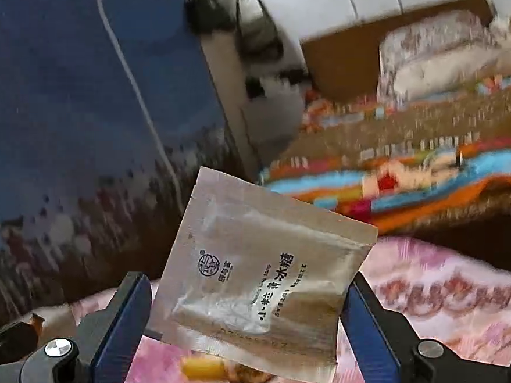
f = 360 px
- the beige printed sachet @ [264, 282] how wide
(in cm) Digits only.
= 6.0
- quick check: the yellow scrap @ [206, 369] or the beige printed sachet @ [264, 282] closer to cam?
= beige printed sachet
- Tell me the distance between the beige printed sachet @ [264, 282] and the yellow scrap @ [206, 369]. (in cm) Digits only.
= 15.1
